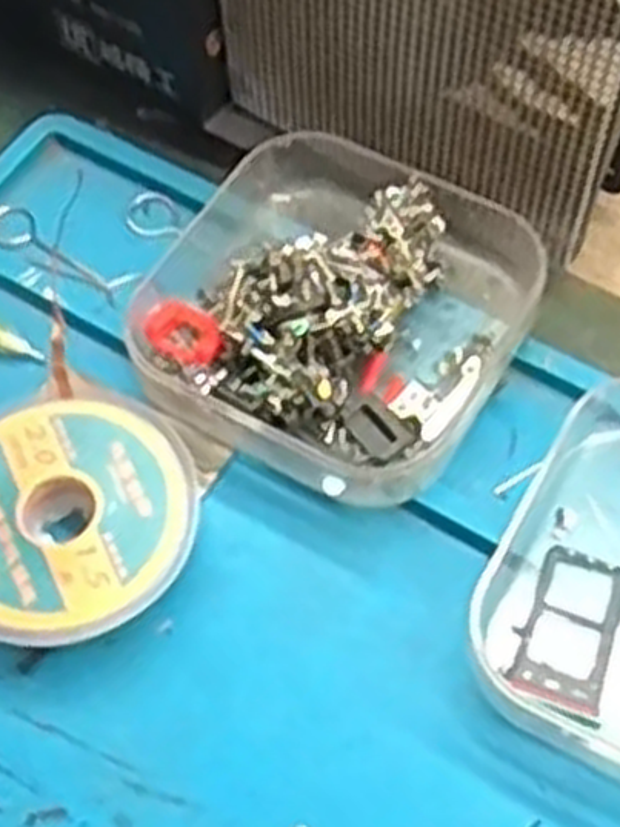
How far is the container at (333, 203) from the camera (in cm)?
22.1
